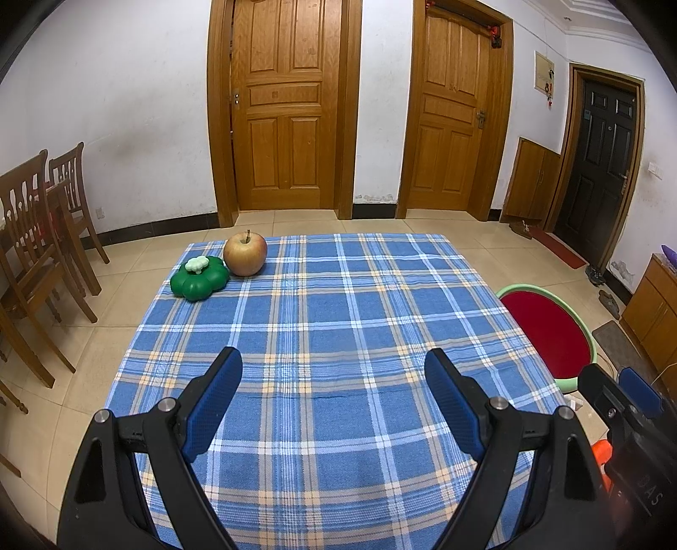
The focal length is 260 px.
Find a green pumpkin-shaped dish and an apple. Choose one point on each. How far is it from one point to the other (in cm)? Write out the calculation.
Green pumpkin-shaped dish: pixel (207, 276), depth ≈ 34.8 cm
Apple: pixel (245, 251), depth ≈ 36.0 cm
Difference in the image plane ≈ 6.7 cm
Depth difference = 36.0 - 34.8 = 1.2 cm
Distance = √(difference in the image plane² + depth difference²) = √(6.7² + 1.2²) = 6.8 cm
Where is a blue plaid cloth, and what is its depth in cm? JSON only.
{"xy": [332, 447], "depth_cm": 19.2}
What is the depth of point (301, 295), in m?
0.358
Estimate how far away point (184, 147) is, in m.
1.347
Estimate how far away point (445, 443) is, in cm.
19.1
